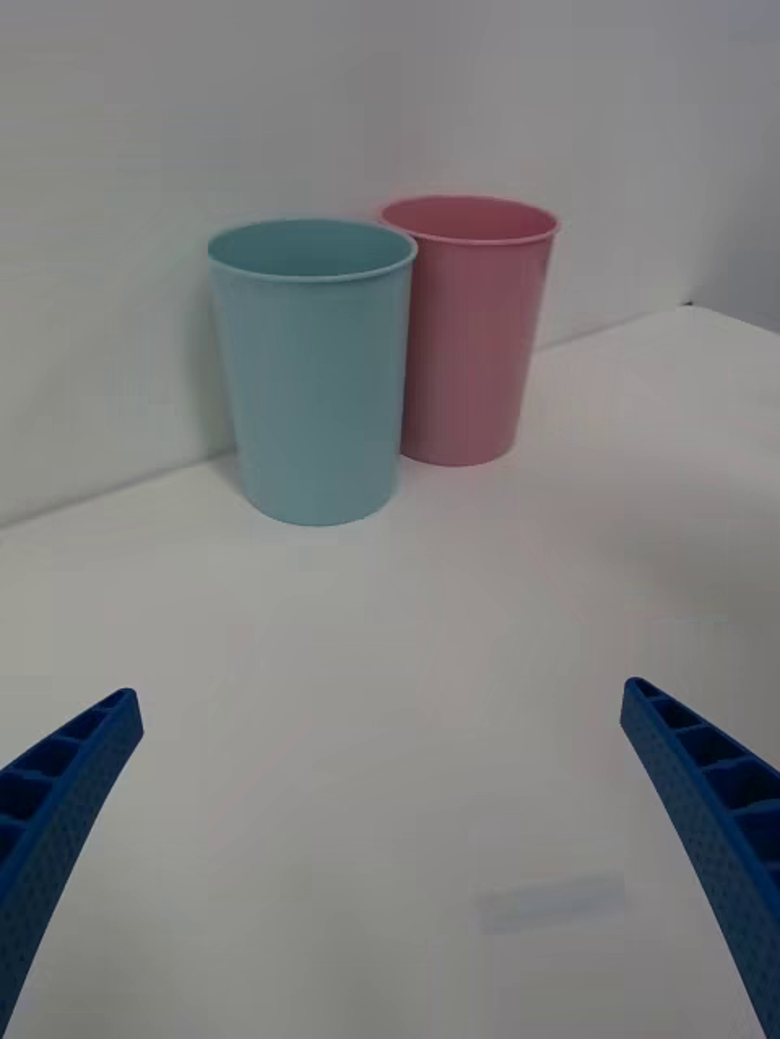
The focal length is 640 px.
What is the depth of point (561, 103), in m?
0.650
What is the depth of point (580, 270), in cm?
79.3
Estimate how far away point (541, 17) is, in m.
0.590
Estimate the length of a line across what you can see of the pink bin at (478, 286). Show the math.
Real size: about 26.3 cm
Edge pixels: (470, 197), (470, 463)
Apparent size = 463 - 197 = 266 px
